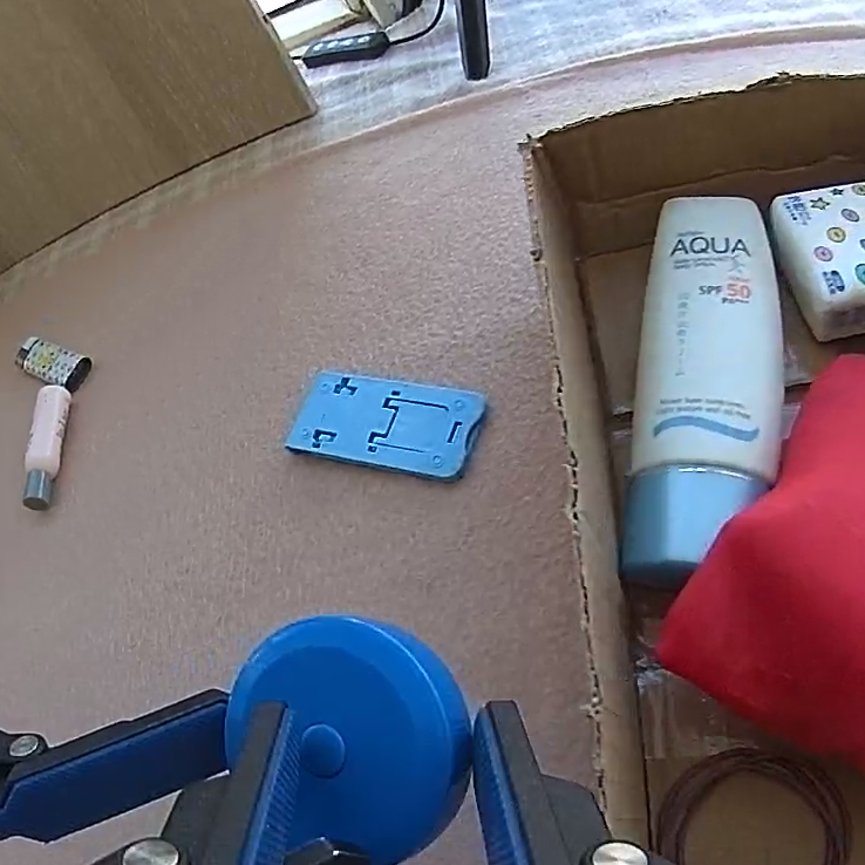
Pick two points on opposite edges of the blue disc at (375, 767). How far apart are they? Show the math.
Real size: about 4.2 cm
Edges: (279, 631), (428, 842)
Apparent size = sqrt((428 - 279)^2 + (842 - 631)^2) = 258 px
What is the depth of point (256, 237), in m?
0.371
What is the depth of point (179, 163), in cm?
44.1
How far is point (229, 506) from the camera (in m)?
0.296
